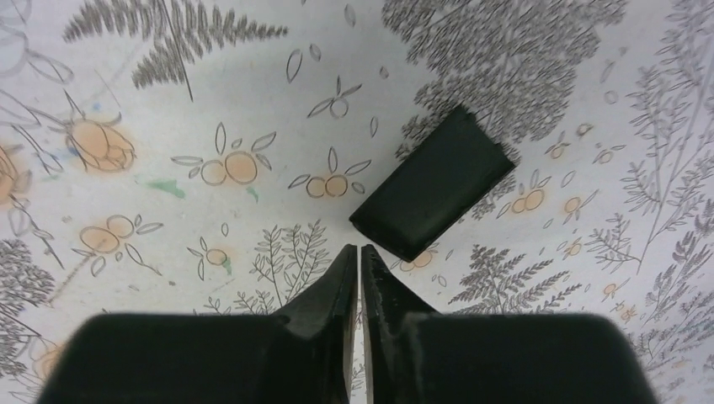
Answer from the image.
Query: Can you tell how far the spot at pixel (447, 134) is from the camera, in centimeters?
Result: about 14.3 cm
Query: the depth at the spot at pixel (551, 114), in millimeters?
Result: about 149 mm
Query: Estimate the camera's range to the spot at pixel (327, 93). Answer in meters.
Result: about 0.125 m
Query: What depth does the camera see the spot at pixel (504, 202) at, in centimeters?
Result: about 17.0 cm
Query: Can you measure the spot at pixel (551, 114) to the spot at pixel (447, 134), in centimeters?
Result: about 4.6 cm
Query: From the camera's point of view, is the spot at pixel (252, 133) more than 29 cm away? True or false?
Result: false
